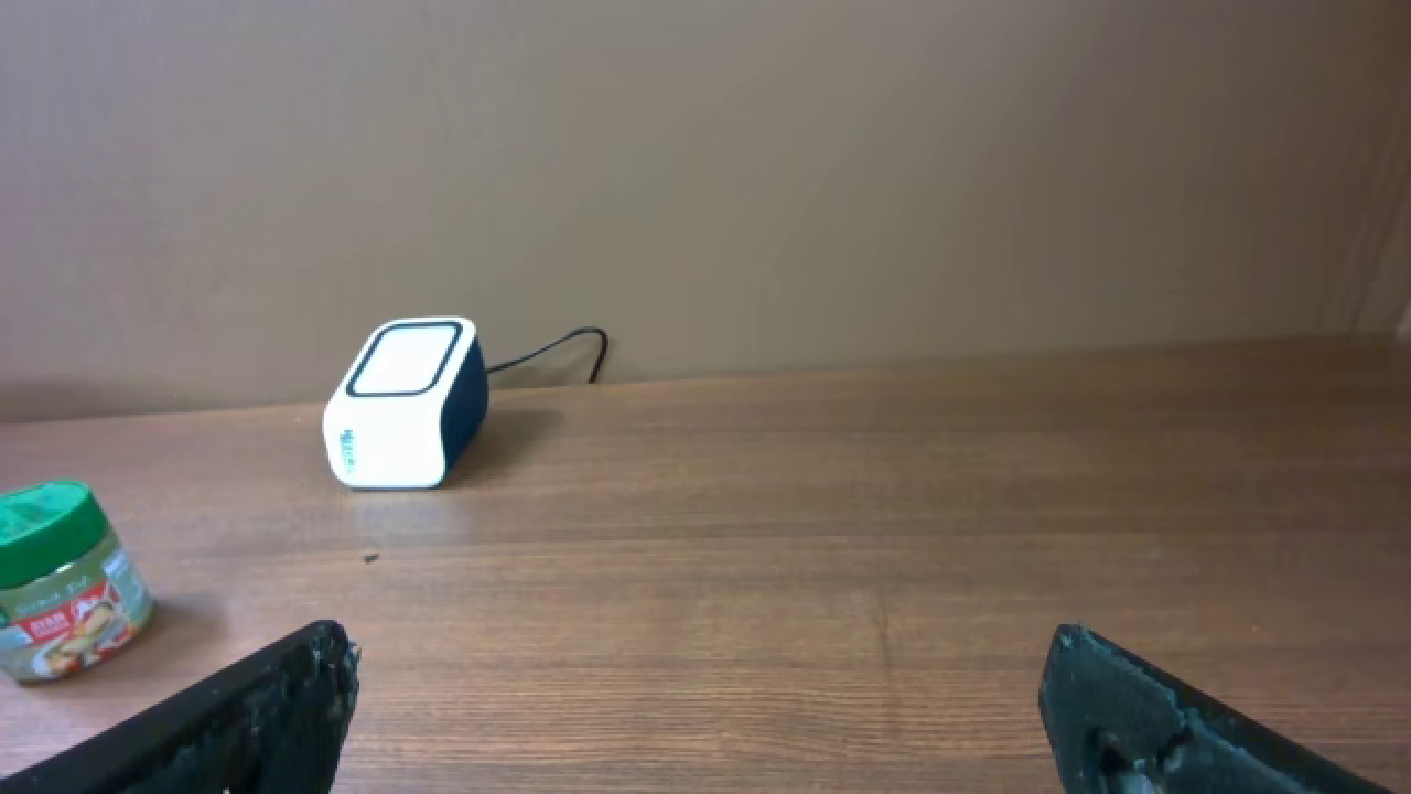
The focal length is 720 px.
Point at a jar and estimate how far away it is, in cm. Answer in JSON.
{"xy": [76, 603], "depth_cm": 35.6}
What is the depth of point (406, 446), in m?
0.492
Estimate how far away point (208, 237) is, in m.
0.615
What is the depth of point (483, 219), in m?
0.597
